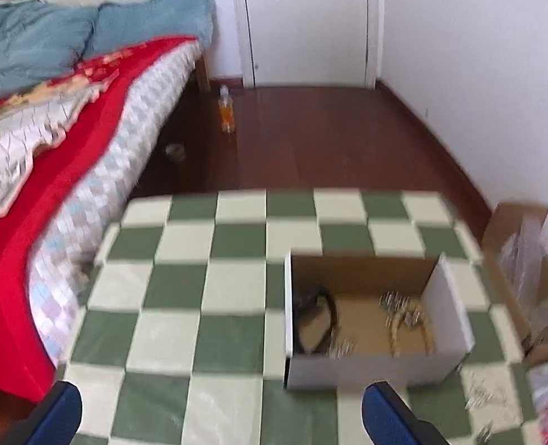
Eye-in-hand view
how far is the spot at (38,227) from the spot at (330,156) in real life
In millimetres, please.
approximately 1299 mm
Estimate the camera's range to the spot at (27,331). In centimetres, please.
approximately 38.3 cm
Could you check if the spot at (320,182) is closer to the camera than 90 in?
yes
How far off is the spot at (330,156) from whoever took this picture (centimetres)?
approximately 154.1 cm
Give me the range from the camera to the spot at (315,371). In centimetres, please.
approximately 28.7 cm
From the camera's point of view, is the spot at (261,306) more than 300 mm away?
yes
